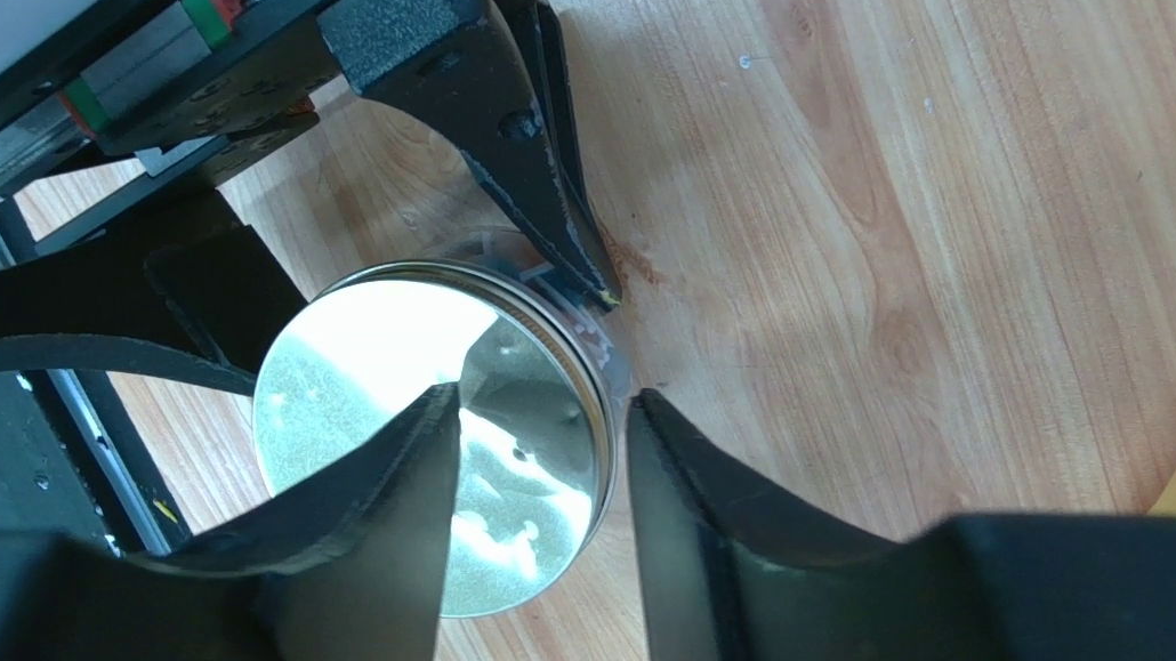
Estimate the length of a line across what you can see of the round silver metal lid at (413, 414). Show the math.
Real size ~ 8.0 cm
Edges: (290, 324), (585, 540)
Size in pixels = sqrt((585 - 290)**2 + (540 - 324)**2) = 366 px
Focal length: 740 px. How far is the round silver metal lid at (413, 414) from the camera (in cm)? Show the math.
Depth = focal length * real size / size in pixels = 740 * 8.0 / 366 = 16.2 cm
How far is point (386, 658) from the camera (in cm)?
8.1
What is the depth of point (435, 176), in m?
0.218
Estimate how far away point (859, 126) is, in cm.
18.3
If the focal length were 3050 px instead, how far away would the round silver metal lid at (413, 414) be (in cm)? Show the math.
Depth = focal length * real size / size in pixels = 3050 * 8.0 / 366 = 66.7 cm
